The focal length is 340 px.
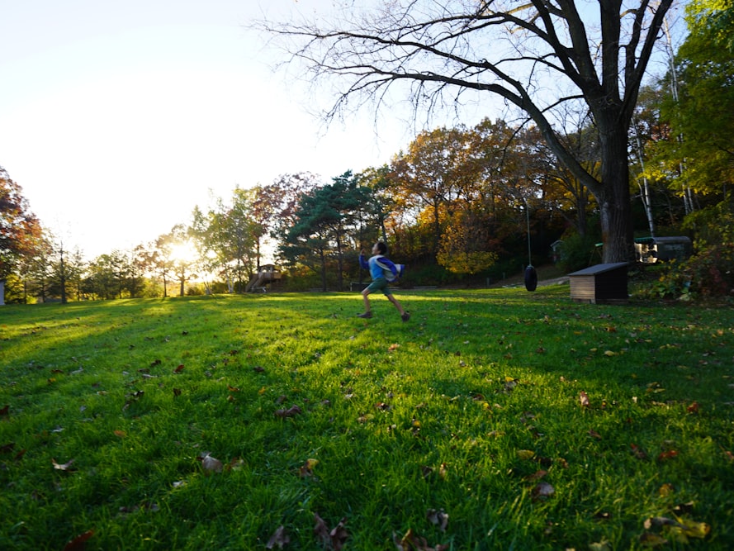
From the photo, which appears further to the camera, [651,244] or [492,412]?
[651,244]

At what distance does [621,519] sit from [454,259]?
1146 inches

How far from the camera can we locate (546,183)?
106 ft

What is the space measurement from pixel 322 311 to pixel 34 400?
7.12 metres

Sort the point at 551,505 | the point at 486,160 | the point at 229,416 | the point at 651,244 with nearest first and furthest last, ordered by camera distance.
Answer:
the point at 551,505, the point at 229,416, the point at 651,244, the point at 486,160

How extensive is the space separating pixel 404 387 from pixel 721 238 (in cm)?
1225

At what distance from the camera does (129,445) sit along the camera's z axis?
2.55 meters

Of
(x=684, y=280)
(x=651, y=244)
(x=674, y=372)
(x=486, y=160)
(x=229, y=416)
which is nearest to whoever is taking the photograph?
(x=229, y=416)

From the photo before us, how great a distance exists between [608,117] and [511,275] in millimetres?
24612

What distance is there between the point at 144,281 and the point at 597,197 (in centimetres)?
4274

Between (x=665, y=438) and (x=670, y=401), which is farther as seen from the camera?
(x=670, y=401)

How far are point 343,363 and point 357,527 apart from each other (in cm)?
279

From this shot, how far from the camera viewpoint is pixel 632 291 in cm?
1133

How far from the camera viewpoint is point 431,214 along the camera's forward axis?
3454cm

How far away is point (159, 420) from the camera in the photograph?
9.57ft

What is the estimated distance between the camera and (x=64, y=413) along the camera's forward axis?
320cm

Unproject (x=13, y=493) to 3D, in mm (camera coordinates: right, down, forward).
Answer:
(-2212, 1361, 2025)

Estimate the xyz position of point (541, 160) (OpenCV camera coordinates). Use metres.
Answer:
(13.83, -9.19, 27.81)

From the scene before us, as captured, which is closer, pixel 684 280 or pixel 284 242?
pixel 684 280

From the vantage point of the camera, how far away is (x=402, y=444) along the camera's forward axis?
8.16 feet

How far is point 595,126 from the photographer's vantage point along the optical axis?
39.7 ft

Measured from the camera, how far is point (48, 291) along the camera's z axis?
116 feet

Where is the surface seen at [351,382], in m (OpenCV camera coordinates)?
(-0.19, 1.20, 3.84)
